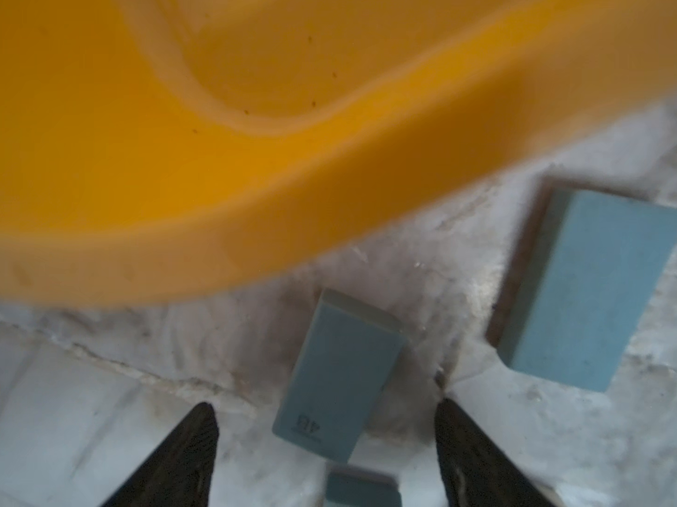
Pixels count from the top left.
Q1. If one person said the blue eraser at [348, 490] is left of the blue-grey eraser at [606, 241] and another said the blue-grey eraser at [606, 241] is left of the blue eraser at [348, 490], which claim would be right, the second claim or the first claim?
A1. The first claim

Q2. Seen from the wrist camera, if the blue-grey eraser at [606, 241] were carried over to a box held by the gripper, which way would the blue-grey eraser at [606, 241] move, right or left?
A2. Left

